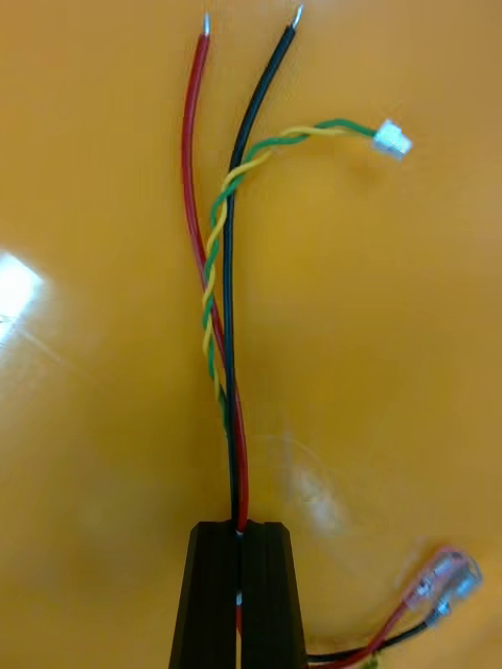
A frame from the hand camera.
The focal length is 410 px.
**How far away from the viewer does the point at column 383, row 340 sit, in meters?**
Looks like 0.089 meters.

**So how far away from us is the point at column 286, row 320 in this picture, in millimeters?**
I'd say 87 millimeters.

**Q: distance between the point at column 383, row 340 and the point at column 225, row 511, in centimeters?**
That's roughly 5.8 centimeters.

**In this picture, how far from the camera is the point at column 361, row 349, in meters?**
Around 0.090 meters.

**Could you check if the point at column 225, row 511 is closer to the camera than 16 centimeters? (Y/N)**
Y

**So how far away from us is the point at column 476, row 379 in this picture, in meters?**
0.093 meters.

